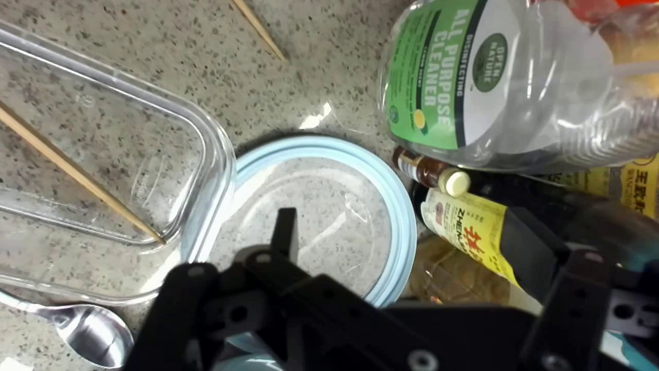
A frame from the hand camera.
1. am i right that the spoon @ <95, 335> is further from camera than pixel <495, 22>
yes
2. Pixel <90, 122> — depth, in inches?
9.7 inches
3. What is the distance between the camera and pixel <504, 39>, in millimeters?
195 millimeters
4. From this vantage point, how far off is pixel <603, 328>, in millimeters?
80 millimeters
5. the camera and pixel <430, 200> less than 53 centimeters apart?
yes
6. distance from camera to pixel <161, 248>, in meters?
0.276 meters
